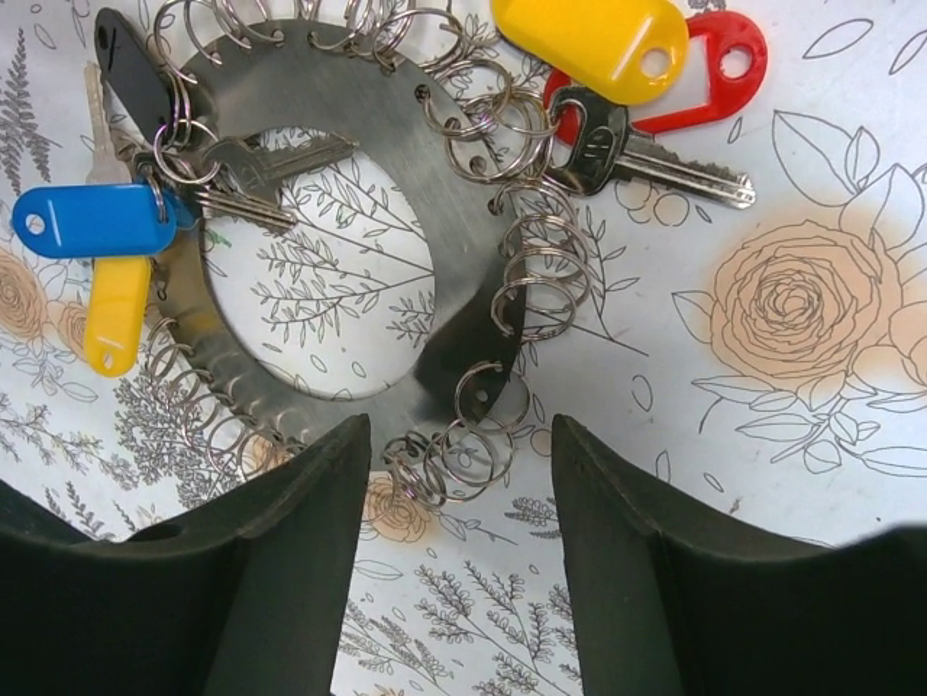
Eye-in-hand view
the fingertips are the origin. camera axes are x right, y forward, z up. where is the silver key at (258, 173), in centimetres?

(-6.1, 2.4, 7.4)

